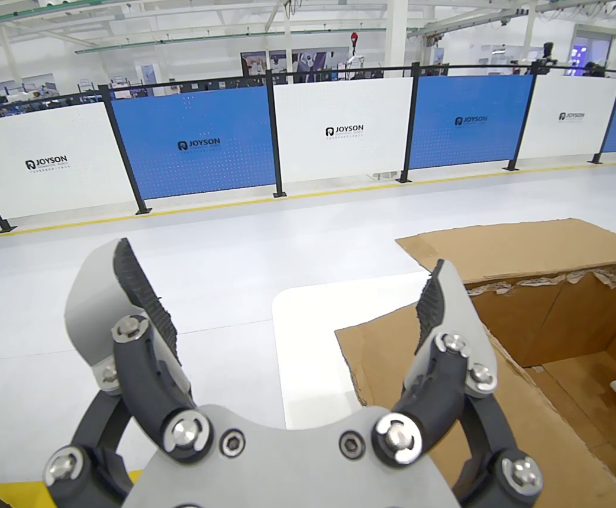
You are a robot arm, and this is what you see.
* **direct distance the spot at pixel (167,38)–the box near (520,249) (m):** 10.18
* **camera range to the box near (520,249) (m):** 0.37
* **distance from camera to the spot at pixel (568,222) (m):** 0.44
